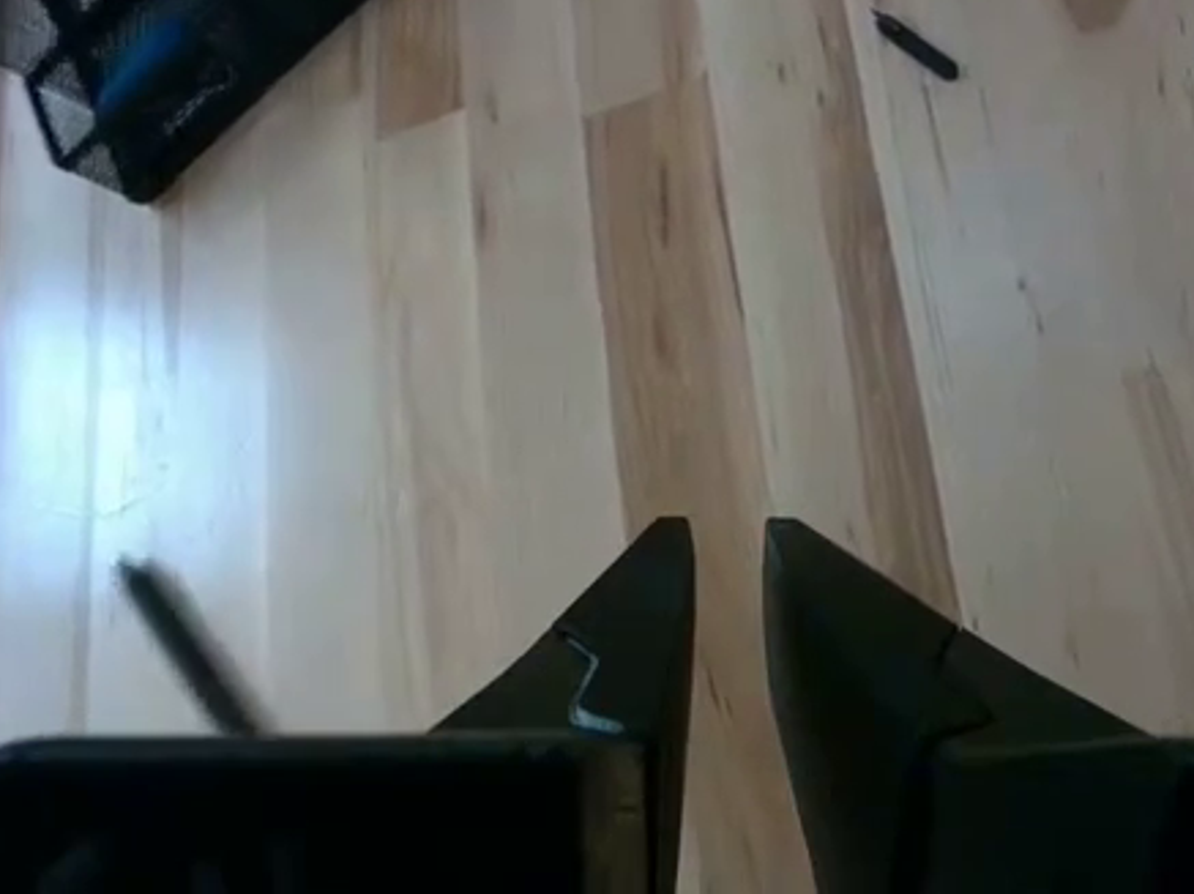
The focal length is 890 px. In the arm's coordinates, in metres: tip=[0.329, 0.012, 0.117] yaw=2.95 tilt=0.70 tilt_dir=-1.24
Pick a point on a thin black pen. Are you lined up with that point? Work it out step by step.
Thin black pen: pixel (187, 646)
Going straight down, the gripper lands at: (901, 594)
Gap right in the picture ≈ -0.244 m
Gap up in the picture ≈ -0.014 m
Picture right, in the arm's axes = (cos(yaw), sin(yaw)) = (cos(2.95), sin(2.95)) = (-0.982, 0.190)
Picture up, in the arm's axes = (-sin(yaw), cos(yaw)) = (-0.190, -0.982)
Move = gap right × picture right + gap up × picture up = -0.244 × (-0.982, 0.190) + (-0.014) × (-0.190, -0.982) = (0.242, -0.033) m
Target = tip + move = (0.329, 0.012) + (0.242, -0.033) = (0.571, -0.021) m
Distance to move = √(0.242² + (-0.033)²) = 0.244 m
Lined up (within 0.02 m)? 0.244 ≥ 0.02, so no
